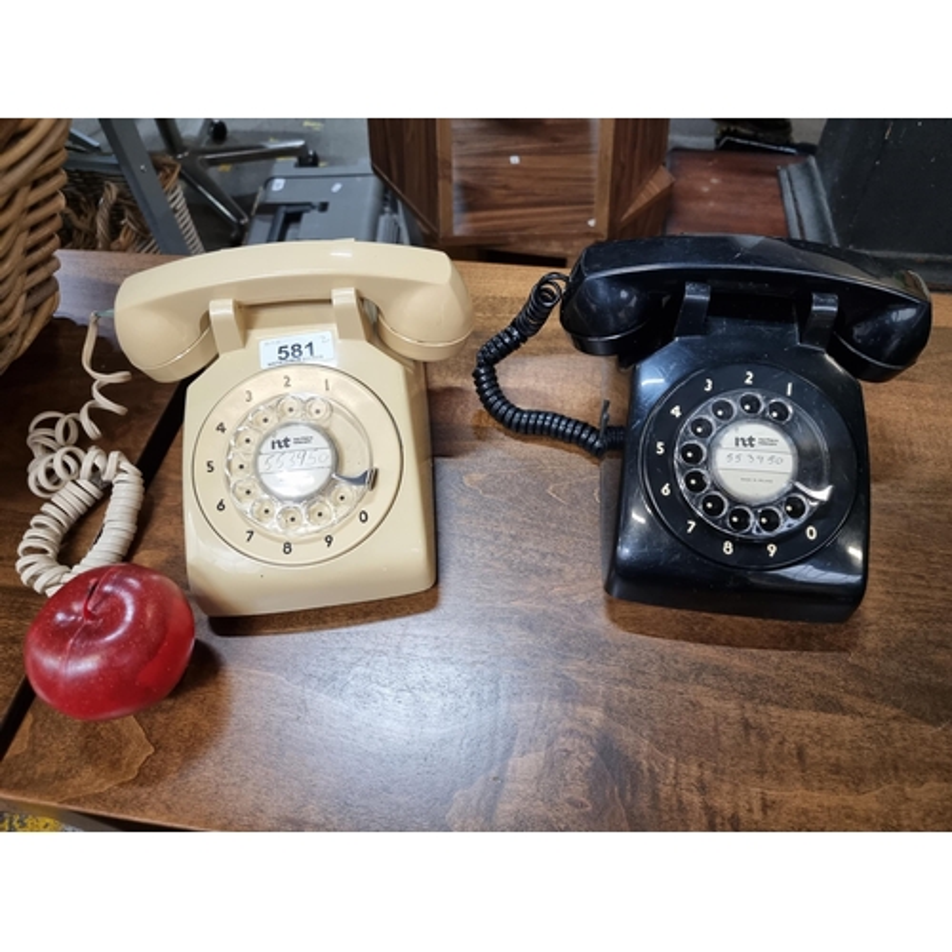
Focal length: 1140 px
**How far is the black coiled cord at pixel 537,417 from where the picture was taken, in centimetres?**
around 80 centimetres

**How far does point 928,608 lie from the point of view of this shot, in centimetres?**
around 73 centimetres

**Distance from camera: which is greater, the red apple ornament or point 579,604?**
point 579,604

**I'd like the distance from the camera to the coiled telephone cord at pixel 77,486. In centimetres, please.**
around 77 centimetres

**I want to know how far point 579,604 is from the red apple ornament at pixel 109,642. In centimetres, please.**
around 29 centimetres

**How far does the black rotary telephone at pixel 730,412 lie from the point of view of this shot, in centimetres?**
around 71 centimetres

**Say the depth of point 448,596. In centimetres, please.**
around 74 centimetres

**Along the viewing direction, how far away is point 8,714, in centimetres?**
around 69 centimetres

